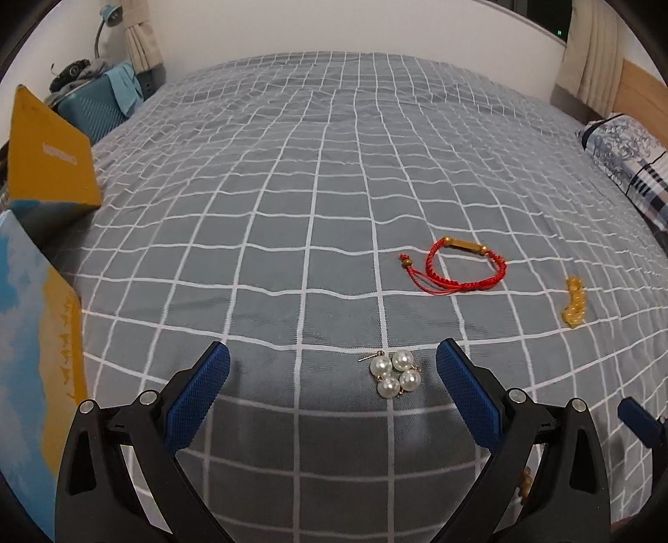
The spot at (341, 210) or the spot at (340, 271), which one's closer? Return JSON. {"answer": "spot at (340, 271)"}
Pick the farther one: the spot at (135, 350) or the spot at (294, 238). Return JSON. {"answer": "spot at (294, 238)"}
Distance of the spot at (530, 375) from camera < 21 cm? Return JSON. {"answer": true}
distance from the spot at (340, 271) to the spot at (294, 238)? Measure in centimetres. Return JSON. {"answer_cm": 4.7}
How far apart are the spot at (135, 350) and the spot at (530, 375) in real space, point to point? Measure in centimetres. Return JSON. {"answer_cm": 26.3}
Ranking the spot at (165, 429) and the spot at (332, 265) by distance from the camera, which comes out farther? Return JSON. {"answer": "spot at (332, 265)"}
